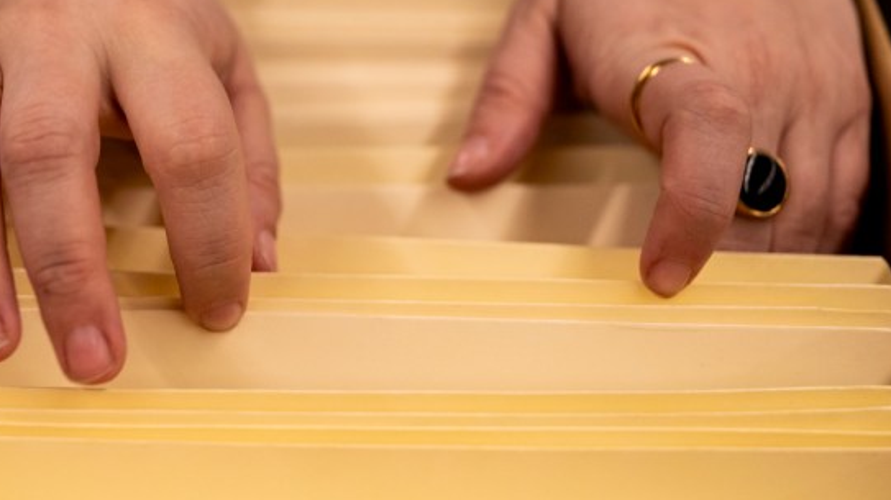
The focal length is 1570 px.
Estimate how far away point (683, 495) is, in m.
0.304
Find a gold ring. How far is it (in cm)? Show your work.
Pixel: (642, 86)
Edges: (629, 120), (670, 56)
Apparent size = √((670 - 629)² + (120 - 56)²) = 76 px
True size ≈ 1.8 cm
Depth = focal length · true size / apparent size = 1570 · 1.8 / 76 = 37.2 cm
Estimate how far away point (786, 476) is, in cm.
30.4
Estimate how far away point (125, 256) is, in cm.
34.6
